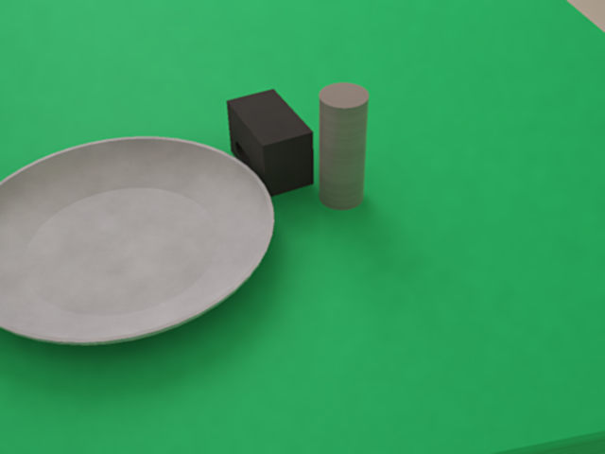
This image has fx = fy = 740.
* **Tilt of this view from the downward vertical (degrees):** 50
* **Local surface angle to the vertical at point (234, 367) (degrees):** 90
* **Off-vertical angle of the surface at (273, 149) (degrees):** 0
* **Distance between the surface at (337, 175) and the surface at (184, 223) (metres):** 0.10
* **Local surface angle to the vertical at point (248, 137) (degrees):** 1
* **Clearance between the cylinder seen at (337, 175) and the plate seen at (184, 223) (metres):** 0.04
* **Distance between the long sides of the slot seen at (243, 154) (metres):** 0.01
